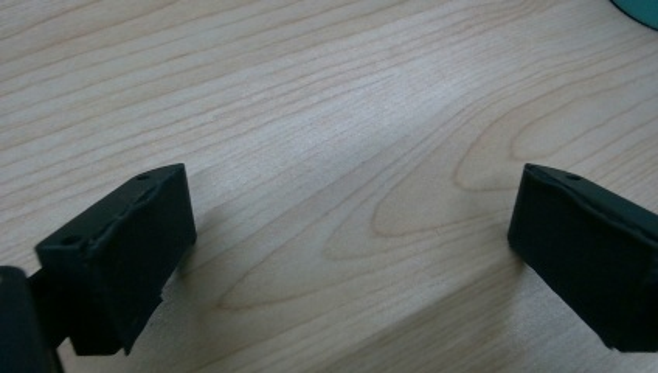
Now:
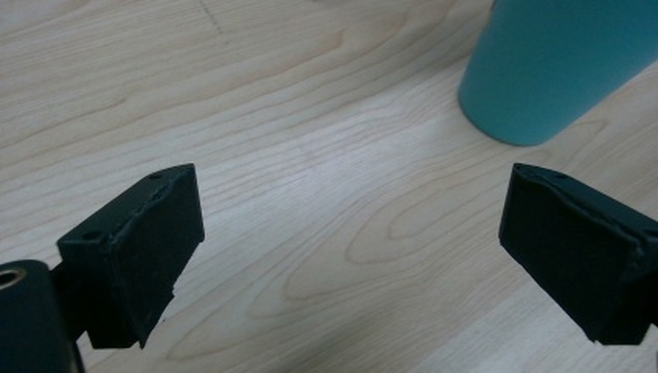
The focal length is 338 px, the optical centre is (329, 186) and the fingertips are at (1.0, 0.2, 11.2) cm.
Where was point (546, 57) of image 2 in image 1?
out of view
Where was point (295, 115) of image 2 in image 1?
[372, 1]
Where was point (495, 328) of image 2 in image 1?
out of view
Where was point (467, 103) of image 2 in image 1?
out of view
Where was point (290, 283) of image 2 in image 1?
[380, 214]
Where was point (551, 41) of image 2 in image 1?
out of view
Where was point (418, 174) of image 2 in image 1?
[546, 76]
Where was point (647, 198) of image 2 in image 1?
out of view
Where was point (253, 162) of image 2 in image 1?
[319, 58]
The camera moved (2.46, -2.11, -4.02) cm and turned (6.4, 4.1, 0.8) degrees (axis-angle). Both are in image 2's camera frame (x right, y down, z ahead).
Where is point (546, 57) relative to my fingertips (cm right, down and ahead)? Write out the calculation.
Same point in image 1: out of view, so can't triangulate
Depth: about 14.6 cm
Right of the camera = (x - centre x) * depth / focal length = (546 - 329) * 14.6 / 338 = 9.4 cm
Down from the camera = (y - centre y) * depth / focal length = (57 - 186) * 14.6 / 338 = -5.6 cm
Offset = (right, down, depth) - fingertips = (9.4, -5.6, 14.6) - (1.0, 0.2, 11.2) = (8.4, -5.8, 3.4) cm
Between the fingers? no
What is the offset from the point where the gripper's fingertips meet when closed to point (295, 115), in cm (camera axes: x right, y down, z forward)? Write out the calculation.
Same point in image 1: (372, 1)
Lens distortion: small
With the camera's turn undone = (372, 1) rotated by (-6.4, -4.1, -0.8) degrees = (344, 48)
Parallax in y = 48 - 115 = -67 px
Pixels from centre = 48 - 186 = -138 px
Depth = (focal length * move down - pixels from centre * move ahead) / parallax = (338 * (-2.11) - (-138) * (-4.02)) / (-67) = (-713.18 - 554.76) / (-67) = -1267.94 / (-67) = 18.9 cm
Right of the camera = (x - centre x) * depth / focal length = (295 - 329) * 18.9 / 338 = -1.9 cm
Down from the camera = (y - centre y) * depth / focal length = (115 - 186) * 18.9 / 338 = -4.0 cm
Offset = (right, down, depth) - fingertips = (-1.9, -4.0, 18.9) - (1.0, 0.2, 11.2) = (-2.9, -4.2, 7.7) cm
Between the fingers? no
